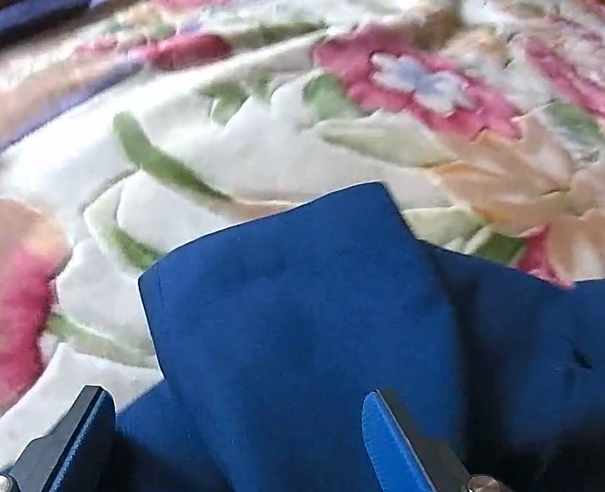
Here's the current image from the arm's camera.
What is the depth separation between the spot at <127, 395> and the spot at <577, 66>, the farther of the two? Measure in centimetres.
The spot at <577, 66> sits 48.5 cm further back.
At what distance from the camera does the spot at <100, 87> appear? Measure in centimetres.
Close to 37.3 cm.
Tell me the distance from the camera to the spot at <529, 181>. Measure in centimetres.
Estimated at 38.0 cm.
Estimate the camera's range to the spot at <51, 357>. Measure in centimetres.
The camera is 20.5 cm from the spot at <51, 357>.
depth from camera for the spot at <112, 323>
Measure in centimetres.
Close to 22.4 cm.
I want to know how far the spot at <17, 350> is from the camera. Measure in centimetres.
Around 20.2 cm.
How far is it from the spot at <17, 350> over to the spot at <112, 323>? Measure in centimetres.
approx 5.5 cm
Calculate the distance from the spot at <100, 87> to the spot at <529, 181>. Measure in centimetres.
The distance is about 39.6 cm.
